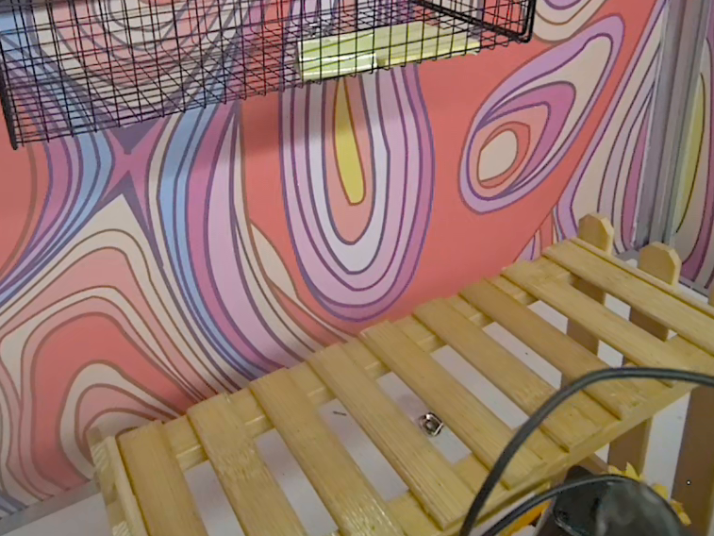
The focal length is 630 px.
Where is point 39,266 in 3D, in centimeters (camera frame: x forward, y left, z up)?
(52.7, 27.9, 0.2)

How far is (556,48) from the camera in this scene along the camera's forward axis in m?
0.747

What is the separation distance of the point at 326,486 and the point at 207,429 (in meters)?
0.057

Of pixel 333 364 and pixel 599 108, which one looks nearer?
pixel 333 364

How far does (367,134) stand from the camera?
0.661 m

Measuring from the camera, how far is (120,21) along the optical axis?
479 mm

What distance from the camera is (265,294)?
0.671m

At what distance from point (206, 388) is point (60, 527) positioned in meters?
0.176

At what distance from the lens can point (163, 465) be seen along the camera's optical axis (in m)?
0.262

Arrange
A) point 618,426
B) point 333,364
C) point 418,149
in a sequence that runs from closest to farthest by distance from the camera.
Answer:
1. point 618,426
2. point 333,364
3. point 418,149

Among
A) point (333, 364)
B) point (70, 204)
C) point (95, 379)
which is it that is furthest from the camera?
point (95, 379)

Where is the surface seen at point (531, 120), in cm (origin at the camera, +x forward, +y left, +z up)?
(77.4, -20.4, 17.0)

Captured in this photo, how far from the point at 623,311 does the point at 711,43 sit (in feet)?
1.523

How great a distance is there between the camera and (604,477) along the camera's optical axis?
0.978ft

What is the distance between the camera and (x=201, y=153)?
57.0cm

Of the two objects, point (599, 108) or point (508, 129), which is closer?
point (508, 129)

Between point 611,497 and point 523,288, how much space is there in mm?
261

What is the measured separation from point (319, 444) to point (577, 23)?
2.097 ft

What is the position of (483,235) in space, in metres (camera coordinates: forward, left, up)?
(0.808, -0.149, 0.044)

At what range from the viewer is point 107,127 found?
1.590ft

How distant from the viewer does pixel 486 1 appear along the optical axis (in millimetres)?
624

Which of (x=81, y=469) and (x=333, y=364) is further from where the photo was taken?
(x=81, y=469)

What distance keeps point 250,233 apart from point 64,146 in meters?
0.201
